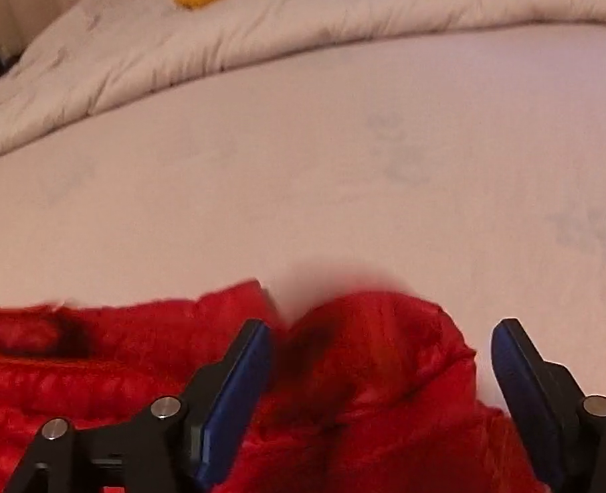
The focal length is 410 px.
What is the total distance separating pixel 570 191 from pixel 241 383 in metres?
0.342

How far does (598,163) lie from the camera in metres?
0.320

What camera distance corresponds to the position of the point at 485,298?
27.3 cm

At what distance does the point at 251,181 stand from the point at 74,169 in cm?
34.6

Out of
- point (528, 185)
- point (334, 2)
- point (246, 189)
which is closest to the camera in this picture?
point (528, 185)

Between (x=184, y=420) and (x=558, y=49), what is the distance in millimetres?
643

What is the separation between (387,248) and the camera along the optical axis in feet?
1.073

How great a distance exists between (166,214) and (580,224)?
40.5cm

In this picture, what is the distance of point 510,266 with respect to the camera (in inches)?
11.16

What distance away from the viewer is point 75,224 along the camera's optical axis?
473 mm

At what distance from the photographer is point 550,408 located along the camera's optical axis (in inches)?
2.63

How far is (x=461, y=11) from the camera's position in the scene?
0.550m

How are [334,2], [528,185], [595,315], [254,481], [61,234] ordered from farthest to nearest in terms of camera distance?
[334,2] > [61,234] > [528,185] > [595,315] > [254,481]

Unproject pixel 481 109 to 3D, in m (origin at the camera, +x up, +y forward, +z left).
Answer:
(0.156, 0.417, -0.199)

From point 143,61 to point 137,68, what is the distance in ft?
0.056

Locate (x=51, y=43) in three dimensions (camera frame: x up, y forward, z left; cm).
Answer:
(57.7, 97.3, 80.0)

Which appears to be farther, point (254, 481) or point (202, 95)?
point (202, 95)

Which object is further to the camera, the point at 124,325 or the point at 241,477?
the point at 124,325

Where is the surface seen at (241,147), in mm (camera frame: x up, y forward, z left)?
(115, 478, 75)

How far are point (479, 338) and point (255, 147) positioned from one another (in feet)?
1.083

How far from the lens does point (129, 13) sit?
972mm

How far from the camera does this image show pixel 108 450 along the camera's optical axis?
71mm

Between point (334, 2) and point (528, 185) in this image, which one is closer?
point (528, 185)
